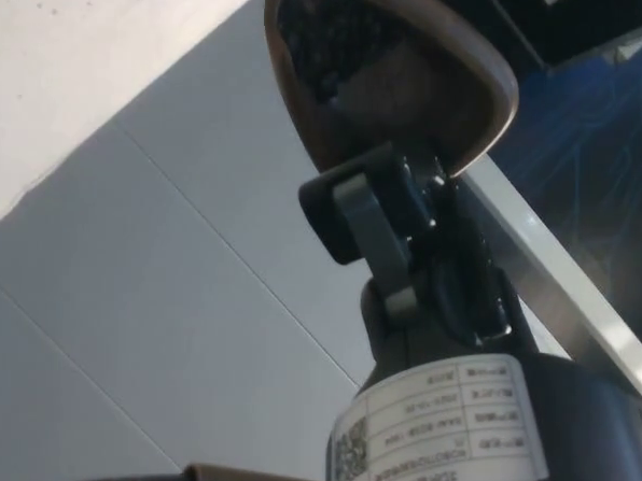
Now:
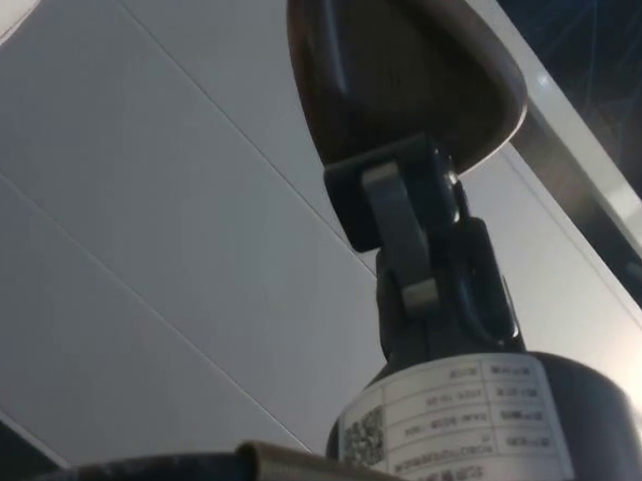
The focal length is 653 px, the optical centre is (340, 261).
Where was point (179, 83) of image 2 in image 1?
[191, 219]
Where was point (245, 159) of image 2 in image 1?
[250, 289]
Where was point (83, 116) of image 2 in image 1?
[99, 249]
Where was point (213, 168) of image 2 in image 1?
[219, 297]
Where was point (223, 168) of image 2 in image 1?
[229, 297]
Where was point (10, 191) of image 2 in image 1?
[22, 319]
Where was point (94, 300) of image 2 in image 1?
[93, 429]
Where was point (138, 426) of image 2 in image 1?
out of view
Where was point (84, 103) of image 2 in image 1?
[101, 237]
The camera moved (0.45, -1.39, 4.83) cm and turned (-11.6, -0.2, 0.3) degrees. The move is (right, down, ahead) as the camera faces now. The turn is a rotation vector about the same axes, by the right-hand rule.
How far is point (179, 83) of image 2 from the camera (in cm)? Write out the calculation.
In image 1: (191, 219)
Lens distortion: small
Without the rotation = (191, 219) rotated by (11.6, 0.2, -0.3) degrees = (188, 84)
Parallax in x = 188 - 179 = 9 px, too small to triangulate
Depth by eye ≈ 130.4 cm
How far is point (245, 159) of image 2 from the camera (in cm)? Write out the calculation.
In image 1: (250, 289)
Lens distortion: small
Without the rotation = (250, 289) rotated by (11.6, 0.2, -0.3) degrees = (251, 156)
Parallax in x = 251 - 245 = 6 px, too small to triangulate
Depth by eye ≈ 136.6 cm
